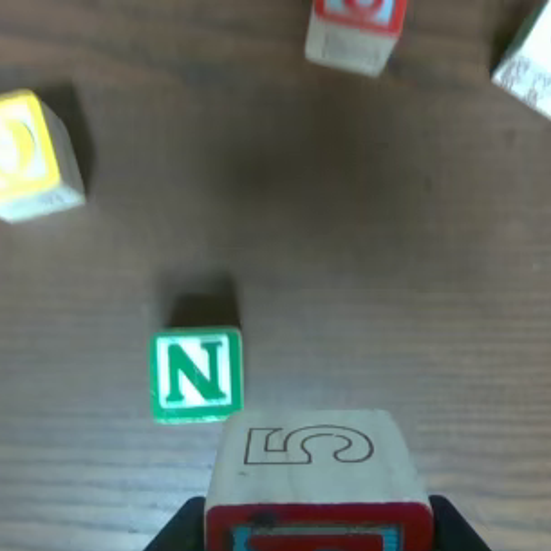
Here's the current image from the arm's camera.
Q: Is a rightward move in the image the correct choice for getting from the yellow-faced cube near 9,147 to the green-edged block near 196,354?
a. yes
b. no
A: a
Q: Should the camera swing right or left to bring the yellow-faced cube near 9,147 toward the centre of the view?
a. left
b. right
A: a
